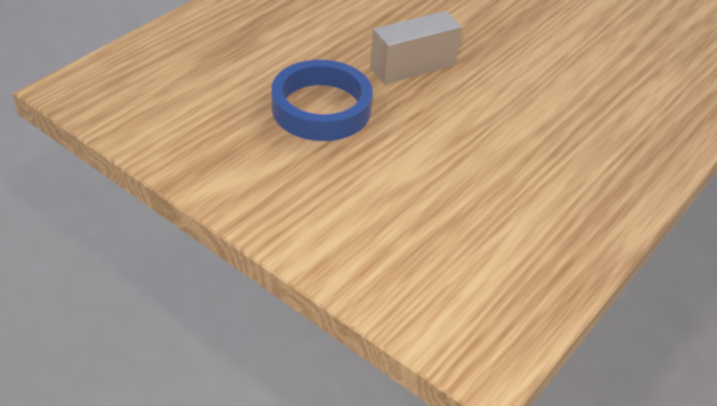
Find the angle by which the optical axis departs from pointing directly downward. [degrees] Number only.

46

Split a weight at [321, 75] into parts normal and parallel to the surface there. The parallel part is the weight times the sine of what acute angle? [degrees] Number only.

90

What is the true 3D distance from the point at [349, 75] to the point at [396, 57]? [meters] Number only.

0.052

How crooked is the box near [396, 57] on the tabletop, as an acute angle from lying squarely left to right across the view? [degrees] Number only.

28

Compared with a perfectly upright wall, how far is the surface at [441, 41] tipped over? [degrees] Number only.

0

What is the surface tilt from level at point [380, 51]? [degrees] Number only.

90

